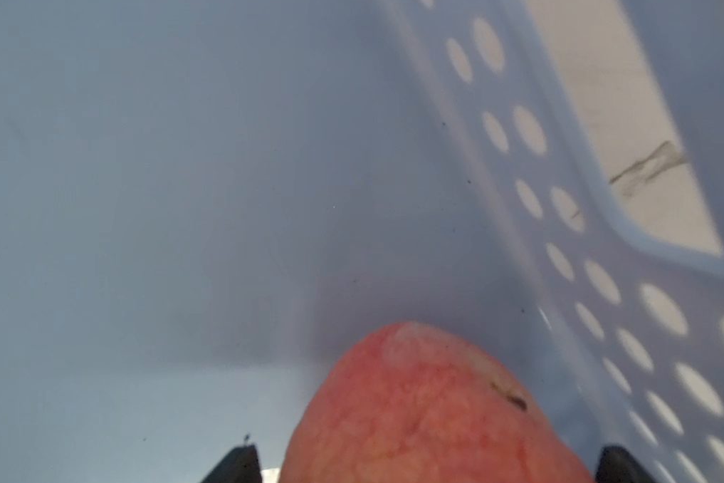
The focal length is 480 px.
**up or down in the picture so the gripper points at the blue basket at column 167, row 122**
up

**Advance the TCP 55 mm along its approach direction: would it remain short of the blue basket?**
no

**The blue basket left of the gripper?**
yes

